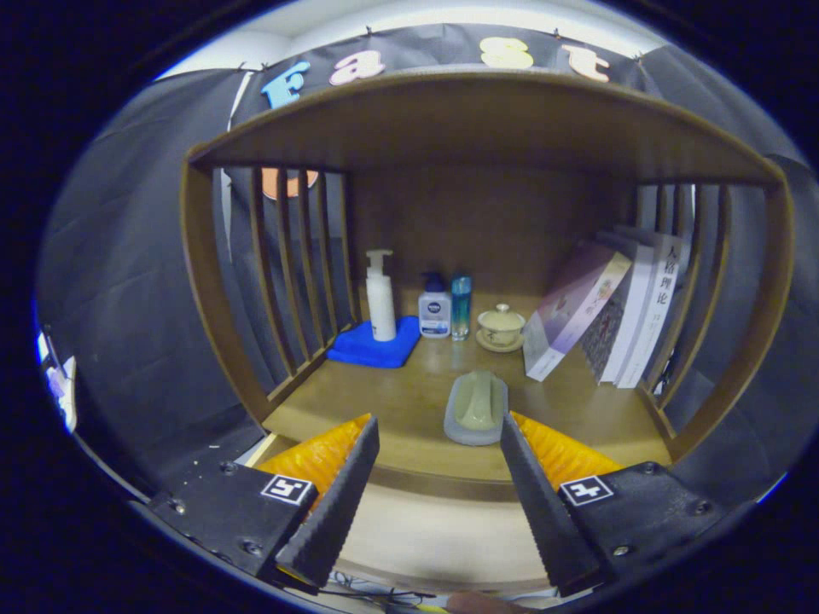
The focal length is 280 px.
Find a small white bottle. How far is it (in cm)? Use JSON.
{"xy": [432, 312], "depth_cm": 50.3}
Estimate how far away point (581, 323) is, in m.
0.34
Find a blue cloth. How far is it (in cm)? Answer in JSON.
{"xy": [357, 350], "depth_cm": 44.5}
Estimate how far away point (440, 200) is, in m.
0.45
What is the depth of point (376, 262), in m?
0.44
